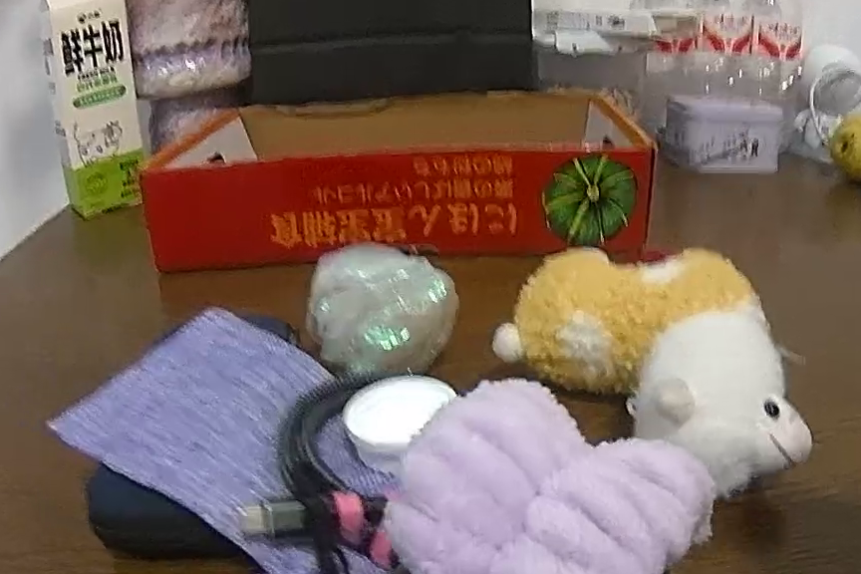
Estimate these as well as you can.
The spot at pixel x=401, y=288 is 2.0 in above the table.
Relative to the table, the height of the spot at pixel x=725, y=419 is 1.5 in.
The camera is 6.7 in above the table.
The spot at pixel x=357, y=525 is 1.0 in above the table.
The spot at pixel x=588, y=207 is 1.3 in above the table.
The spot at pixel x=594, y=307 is 1.8 in above the table.
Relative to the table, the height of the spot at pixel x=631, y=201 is 1.4 in.
